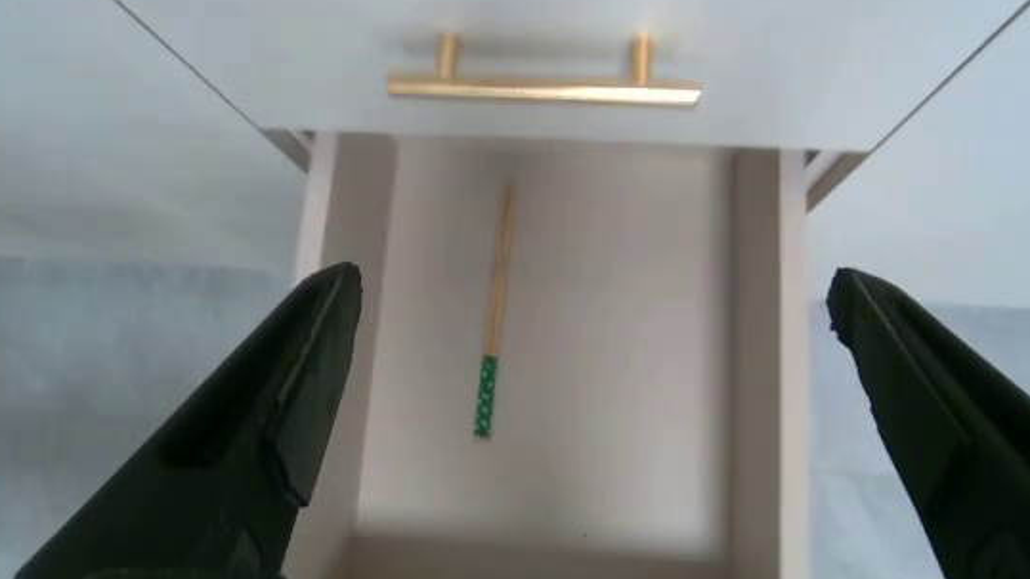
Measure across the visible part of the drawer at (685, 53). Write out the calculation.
True size ~ 38.0 cm
Edges: (178, 53), (971, 53)
Size in the image = 971 - 178 = 793 px
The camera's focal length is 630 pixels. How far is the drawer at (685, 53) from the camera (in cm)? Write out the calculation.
Distance from the camera = focal length * true size / size in the image = 630 * 38.0 / 793 = 30.2 cm
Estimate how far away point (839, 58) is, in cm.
29.2
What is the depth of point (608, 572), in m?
0.56
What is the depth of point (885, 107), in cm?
33.5
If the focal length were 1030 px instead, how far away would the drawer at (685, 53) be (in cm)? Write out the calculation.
Distance from the camera = focal length * true size / size in the image = 1030 * 38.0 / 793 = 49.4 cm
